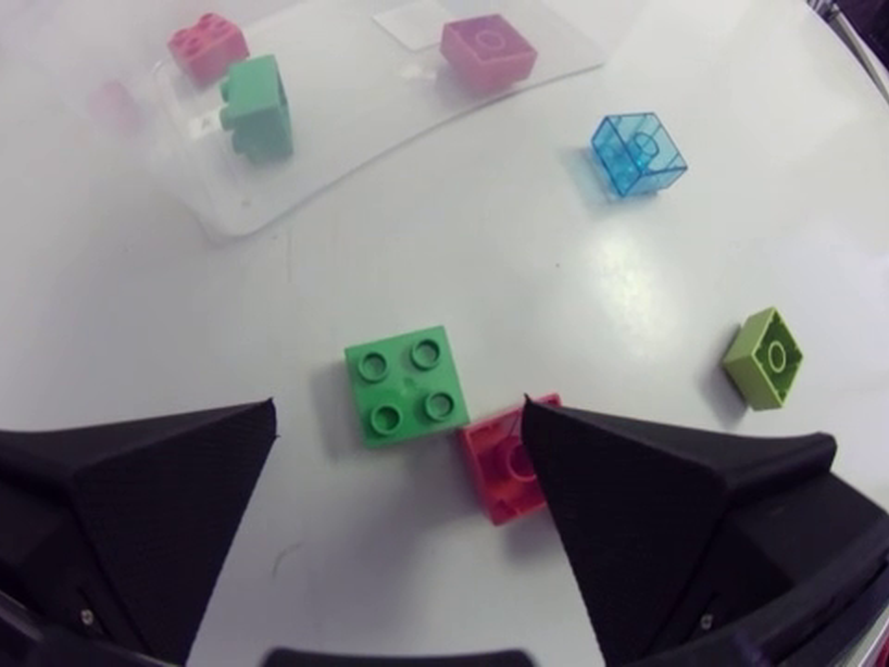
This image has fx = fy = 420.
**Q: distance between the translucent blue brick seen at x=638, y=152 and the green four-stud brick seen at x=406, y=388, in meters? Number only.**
0.133

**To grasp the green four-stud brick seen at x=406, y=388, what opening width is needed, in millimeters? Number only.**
31

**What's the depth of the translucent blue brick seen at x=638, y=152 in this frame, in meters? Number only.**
0.146

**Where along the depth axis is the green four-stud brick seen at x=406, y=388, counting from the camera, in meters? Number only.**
0.123

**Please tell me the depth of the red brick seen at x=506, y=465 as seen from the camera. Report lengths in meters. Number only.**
0.113

